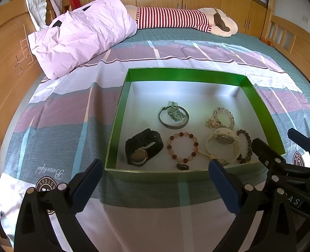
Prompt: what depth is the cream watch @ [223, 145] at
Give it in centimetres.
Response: Around 22.0 centimetres

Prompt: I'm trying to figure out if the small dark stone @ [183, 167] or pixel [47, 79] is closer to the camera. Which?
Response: The small dark stone @ [183, 167]

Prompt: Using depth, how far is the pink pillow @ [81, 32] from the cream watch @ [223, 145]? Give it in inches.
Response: Around 23.3 inches

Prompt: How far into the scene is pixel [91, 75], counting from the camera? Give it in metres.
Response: Around 0.369 metres

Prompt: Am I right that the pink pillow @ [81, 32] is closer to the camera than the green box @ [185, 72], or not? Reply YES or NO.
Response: NO

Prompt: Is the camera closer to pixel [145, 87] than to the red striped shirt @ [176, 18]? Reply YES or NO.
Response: YES

